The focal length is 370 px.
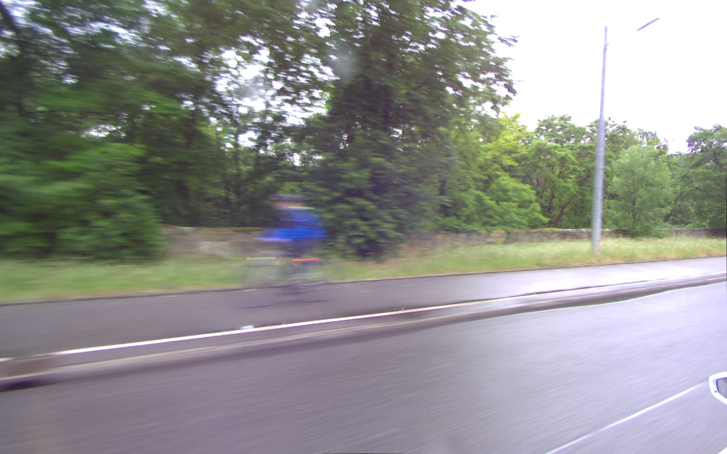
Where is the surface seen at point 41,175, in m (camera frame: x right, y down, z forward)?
(-7.94, -1.27, 9.11)

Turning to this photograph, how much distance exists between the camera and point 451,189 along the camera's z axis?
22196mm

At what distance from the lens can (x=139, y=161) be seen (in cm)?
1212

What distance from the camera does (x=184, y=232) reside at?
1134 centimetres

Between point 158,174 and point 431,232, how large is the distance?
10.7m

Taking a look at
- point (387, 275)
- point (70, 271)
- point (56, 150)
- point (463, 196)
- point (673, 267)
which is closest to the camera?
point (70, 271)

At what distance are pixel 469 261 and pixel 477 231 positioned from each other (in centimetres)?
682

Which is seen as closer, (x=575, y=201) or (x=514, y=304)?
(x=514, y=304)

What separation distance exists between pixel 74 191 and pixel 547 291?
36.9 ft

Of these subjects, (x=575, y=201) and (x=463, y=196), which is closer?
(x=463, y=196)

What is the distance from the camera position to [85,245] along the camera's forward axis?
332 inches

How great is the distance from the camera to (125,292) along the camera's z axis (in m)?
6.31

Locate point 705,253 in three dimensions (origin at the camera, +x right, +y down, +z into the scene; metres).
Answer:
(16.57, 1.12, 18.21)

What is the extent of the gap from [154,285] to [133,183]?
4.92 meters

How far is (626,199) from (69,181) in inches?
1119

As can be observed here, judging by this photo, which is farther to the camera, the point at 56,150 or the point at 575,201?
the point at 575,201

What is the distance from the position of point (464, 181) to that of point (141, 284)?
70.2 ft

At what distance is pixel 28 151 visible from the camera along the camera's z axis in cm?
1024

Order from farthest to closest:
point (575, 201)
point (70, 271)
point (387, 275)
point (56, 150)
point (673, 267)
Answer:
point (575, 201)
point (673, 267)
point (56, 150)
point (387, 275)
point (70, 271)

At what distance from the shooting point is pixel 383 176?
37.2 feet

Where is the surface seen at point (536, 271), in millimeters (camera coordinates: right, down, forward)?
(4919, 1168, 10748)

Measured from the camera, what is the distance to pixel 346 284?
720cm

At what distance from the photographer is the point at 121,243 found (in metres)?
10.6
